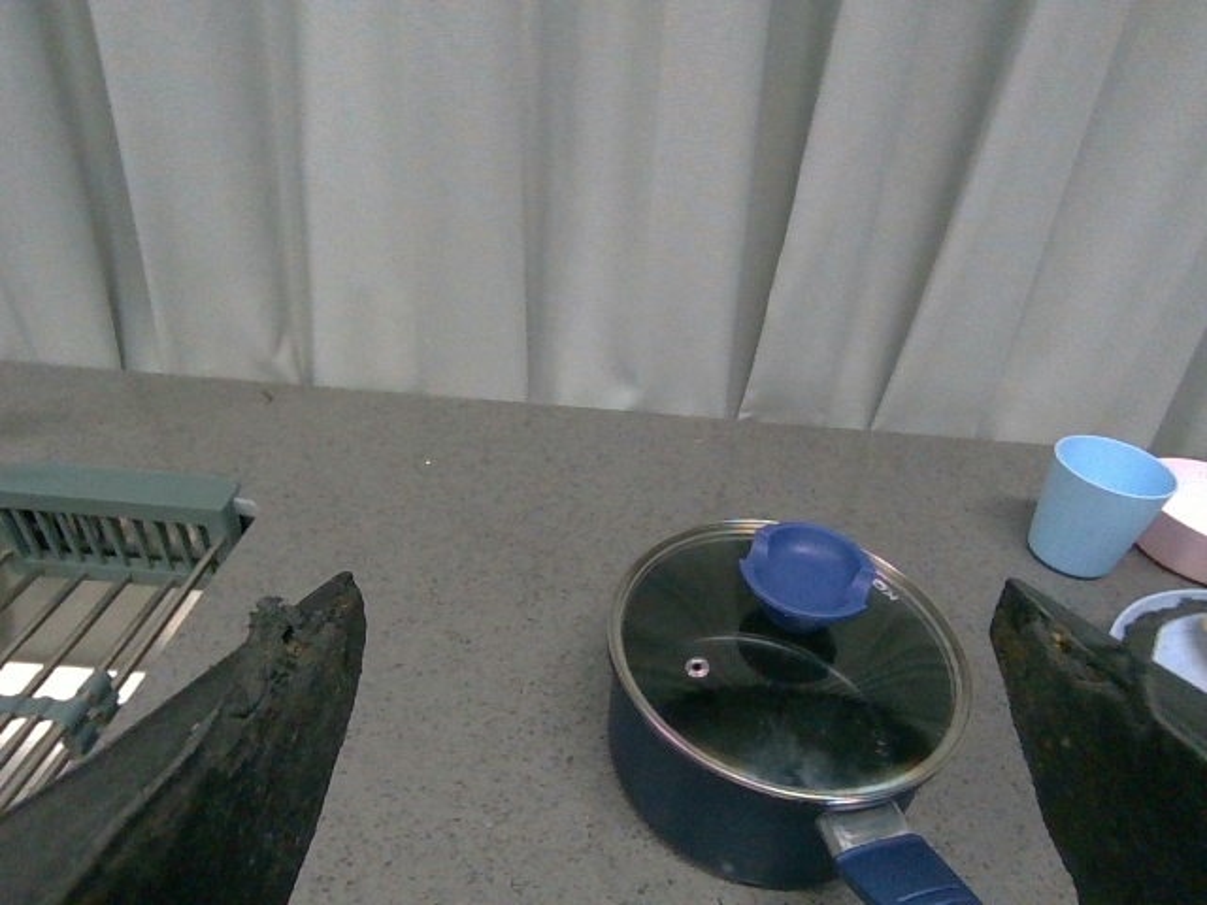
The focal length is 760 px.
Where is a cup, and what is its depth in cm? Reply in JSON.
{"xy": [1104, 491], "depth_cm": 50.4}
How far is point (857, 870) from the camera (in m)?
0.275
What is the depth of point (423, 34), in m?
0.543
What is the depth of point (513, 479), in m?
0.606
